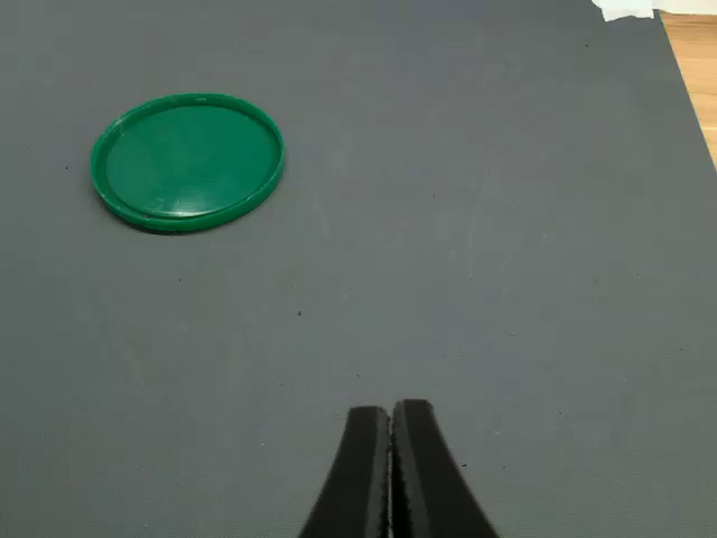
Estimate depth: point (502,435). Tell me briefly.
=> About 23.8 centimeters from the camera.
depth check: point (640,490) vs point (108,315), which is farther
Answer in a sentence.
=> Point (108,315) is more distant.
Please estimate how far point (607,356) lies from point (678,99). Tell me briefly.
=> Roughly 16.8 centimeters.
depth of point (607,356)
Answer in a sentence.
=> The camera is 25.7 centimeters from point (607,356).
Work out how far point (592,113) is from the camera's viewpoint. Tell me briefly.
=> Depth: 34.5 centimeters.
Find the real distance, not the image one, between point (108,315) and point (96,123). Tell me briefly.
=> Best guess: 11.8 centimeters.
dist point (592,113) to point (640,490)? Tell me briefly.
=> About 19.4 centimeters, straight-line.
